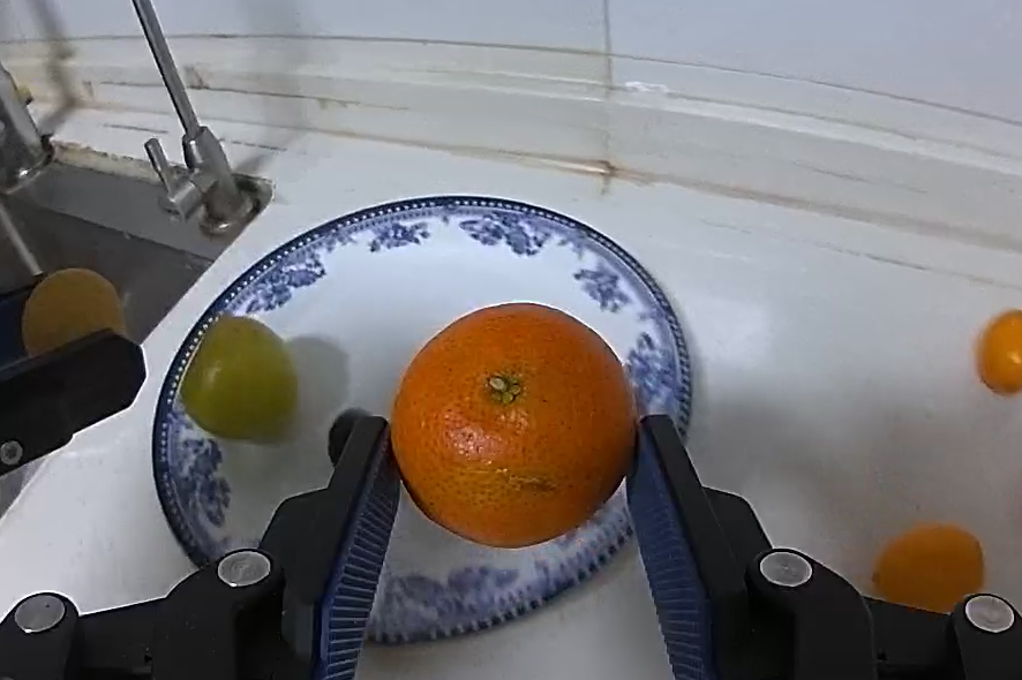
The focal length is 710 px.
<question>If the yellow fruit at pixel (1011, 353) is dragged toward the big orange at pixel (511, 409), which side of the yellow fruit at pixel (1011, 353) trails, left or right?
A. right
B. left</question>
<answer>A.</answer>
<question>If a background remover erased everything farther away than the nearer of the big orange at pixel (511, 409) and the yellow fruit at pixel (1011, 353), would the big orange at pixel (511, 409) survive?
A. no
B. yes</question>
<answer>B.</answer>
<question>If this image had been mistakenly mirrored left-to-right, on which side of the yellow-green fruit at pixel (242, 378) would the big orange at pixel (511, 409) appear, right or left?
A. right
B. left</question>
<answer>B.</answer>
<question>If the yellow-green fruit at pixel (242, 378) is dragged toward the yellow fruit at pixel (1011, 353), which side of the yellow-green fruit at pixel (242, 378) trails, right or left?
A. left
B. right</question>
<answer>A.</answer>
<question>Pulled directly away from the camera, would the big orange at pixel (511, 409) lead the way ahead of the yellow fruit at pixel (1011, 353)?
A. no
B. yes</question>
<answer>A.</answer>
